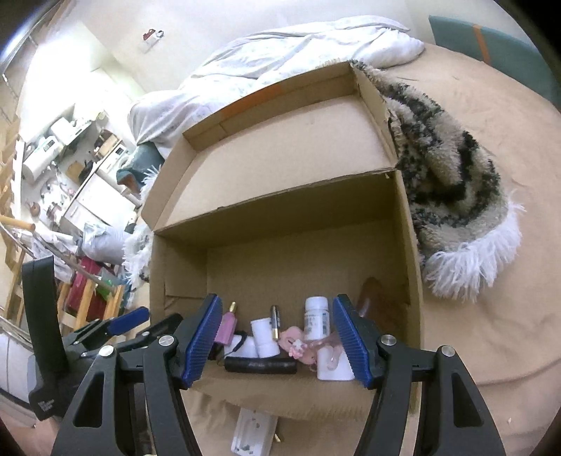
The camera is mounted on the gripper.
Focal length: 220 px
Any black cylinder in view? yes
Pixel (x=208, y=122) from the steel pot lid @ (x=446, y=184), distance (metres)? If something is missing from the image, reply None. None
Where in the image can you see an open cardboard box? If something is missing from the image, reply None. (x=280, y=253)
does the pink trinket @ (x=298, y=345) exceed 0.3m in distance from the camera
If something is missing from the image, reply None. no
